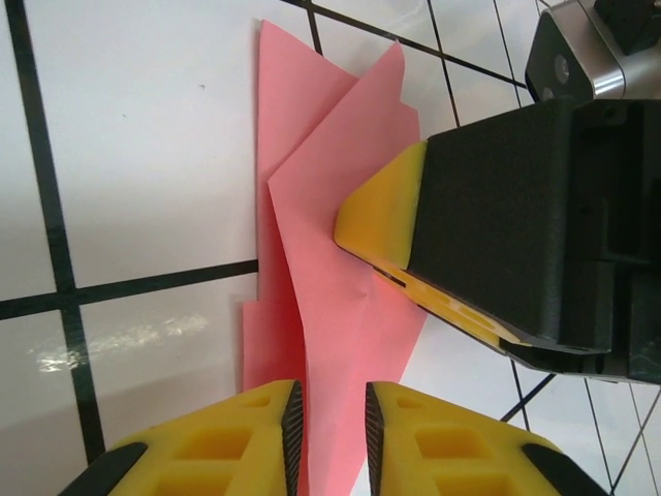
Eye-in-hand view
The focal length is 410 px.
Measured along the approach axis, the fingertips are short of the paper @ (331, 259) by 6 centimetres.
